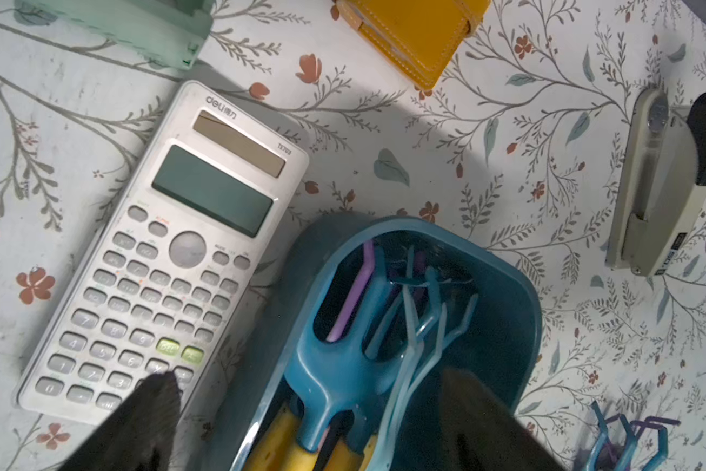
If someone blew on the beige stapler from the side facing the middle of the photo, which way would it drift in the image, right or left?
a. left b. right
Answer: b. right
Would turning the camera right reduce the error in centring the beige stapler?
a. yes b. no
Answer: a. yes
